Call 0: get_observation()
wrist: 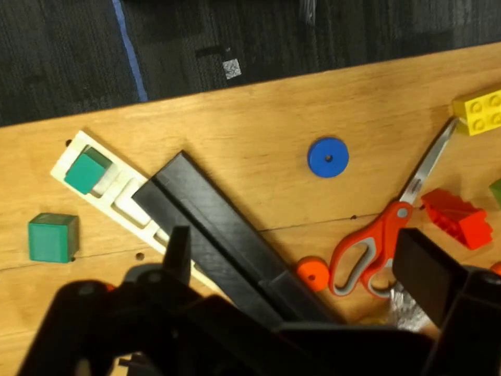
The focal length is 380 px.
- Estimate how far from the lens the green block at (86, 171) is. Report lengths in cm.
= 33.0
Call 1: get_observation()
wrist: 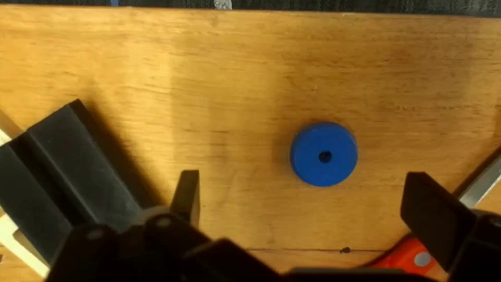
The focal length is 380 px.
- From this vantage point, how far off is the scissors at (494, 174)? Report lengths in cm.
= 23.0
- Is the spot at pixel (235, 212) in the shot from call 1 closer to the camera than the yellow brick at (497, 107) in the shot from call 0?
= Yep.
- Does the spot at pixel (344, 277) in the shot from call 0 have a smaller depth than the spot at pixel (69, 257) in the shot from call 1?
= Nope.
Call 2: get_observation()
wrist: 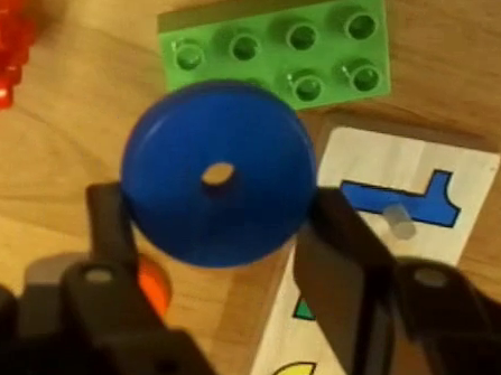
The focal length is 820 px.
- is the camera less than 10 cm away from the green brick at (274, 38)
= Nope.
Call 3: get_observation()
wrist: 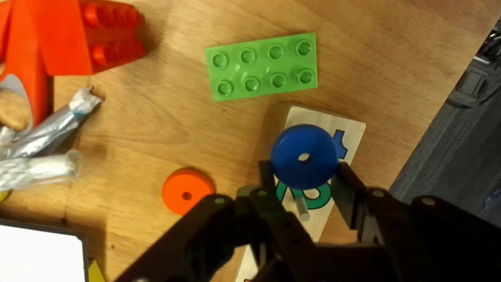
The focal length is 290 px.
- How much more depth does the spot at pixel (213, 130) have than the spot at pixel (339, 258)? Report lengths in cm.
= 11.4
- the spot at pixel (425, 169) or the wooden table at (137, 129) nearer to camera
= wooden table at (137, 129)
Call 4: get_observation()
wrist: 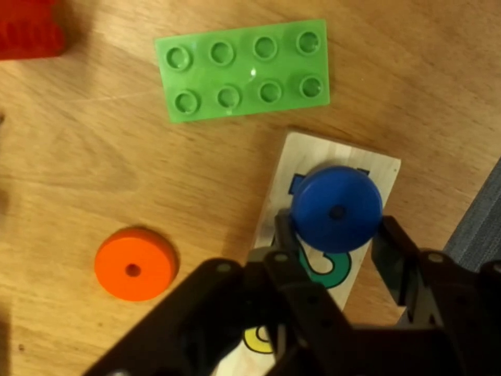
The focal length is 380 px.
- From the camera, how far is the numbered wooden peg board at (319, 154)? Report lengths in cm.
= 16.3
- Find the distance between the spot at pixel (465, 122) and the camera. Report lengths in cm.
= 17.5
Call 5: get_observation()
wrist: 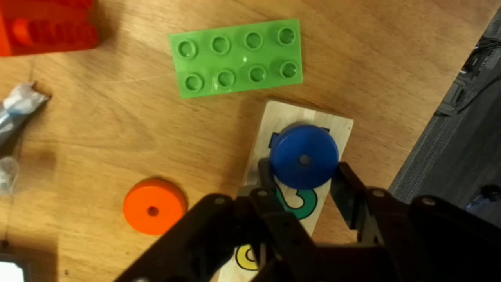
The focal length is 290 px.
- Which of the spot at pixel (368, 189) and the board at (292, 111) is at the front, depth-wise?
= spot at pixel (368, 189)
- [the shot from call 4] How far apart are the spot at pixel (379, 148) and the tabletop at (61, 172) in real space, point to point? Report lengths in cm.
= 14.8
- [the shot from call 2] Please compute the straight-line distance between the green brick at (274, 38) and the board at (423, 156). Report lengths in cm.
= 6.4
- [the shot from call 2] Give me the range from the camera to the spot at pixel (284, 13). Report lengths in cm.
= 24.1
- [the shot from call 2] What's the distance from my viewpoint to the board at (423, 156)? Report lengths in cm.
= 27.5
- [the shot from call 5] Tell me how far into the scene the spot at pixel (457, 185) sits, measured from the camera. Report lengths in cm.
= 129.0
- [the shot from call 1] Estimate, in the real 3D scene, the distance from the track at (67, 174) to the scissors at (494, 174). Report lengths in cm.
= 23.9
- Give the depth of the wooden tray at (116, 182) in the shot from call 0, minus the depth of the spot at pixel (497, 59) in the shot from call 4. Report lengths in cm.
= 19.5
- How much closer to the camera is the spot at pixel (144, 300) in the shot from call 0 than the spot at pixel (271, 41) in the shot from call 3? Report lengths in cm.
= 5.8
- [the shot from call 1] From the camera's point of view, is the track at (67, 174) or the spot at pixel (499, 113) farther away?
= spot at pixel (499, 113)
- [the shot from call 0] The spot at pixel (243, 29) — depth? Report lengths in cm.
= 120.2
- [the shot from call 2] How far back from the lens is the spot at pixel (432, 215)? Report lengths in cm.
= 28.4
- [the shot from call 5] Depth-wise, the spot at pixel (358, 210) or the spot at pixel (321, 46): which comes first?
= spot at pixel (358, 210)
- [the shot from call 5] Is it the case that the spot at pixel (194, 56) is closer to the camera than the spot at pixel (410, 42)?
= Yep.
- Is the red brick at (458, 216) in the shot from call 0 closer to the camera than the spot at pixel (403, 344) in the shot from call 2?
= Nope.
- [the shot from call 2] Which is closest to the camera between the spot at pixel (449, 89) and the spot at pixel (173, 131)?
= spot at pixel (173, 131)
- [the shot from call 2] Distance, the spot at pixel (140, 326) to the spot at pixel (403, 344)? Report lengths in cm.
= 3.6
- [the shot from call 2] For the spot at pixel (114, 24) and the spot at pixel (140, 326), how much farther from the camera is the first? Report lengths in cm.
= 14.3
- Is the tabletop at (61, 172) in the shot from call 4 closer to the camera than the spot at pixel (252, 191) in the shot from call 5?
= Nope.
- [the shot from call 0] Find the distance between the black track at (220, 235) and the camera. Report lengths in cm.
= 36.7
